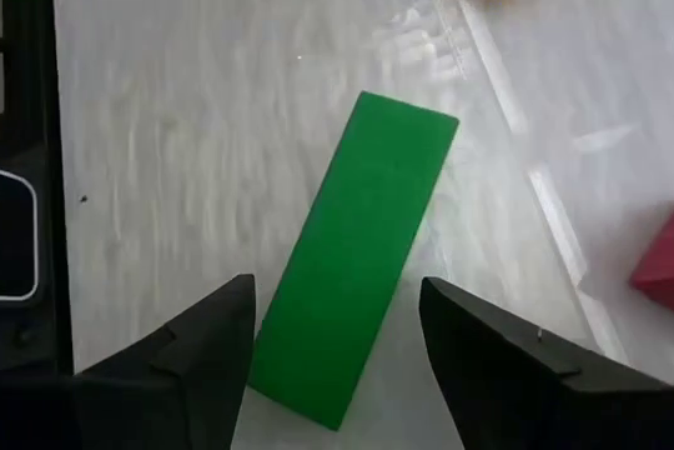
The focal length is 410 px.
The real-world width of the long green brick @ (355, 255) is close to 2.9 cm.
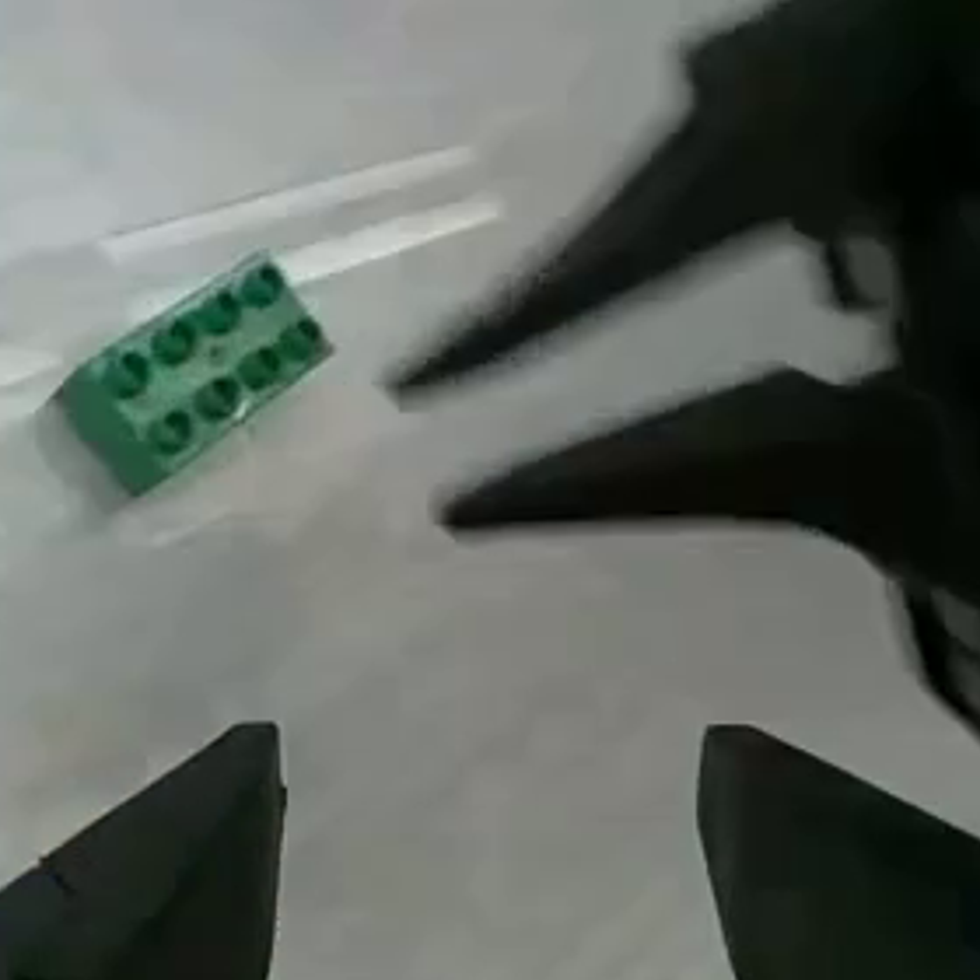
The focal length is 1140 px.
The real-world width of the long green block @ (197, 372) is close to 3.1 cm.
